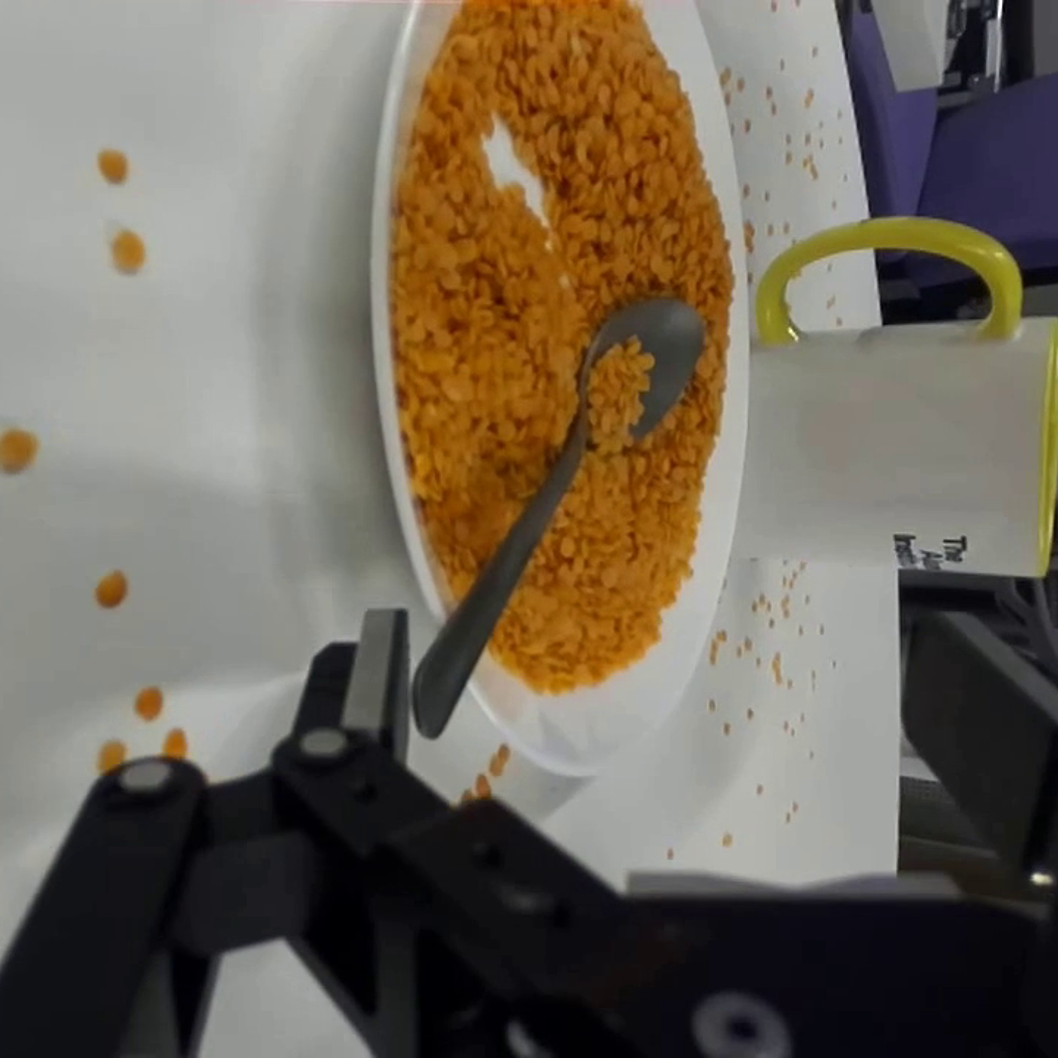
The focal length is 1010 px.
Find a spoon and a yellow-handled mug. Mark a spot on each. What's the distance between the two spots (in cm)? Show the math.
Spoon: at (659, 321), depth ~ 23.4 cm
Yellow-handled mug: at (901, 413), depth ~ 29.9 cm
Offset in the image plane ~ 8.6 cm
Depth offset = 29.9 - 23.4 = 6.5 cm
Total distance = sqrt(offset in the image plane**2 + depth offset**2) = sqrt(8.6**2 + 6.5**2) = 10.8 cm
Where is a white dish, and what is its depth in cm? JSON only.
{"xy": [567, 729], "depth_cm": 21.1}
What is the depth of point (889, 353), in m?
0.31
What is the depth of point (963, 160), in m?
1.54
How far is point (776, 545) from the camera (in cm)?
33.9
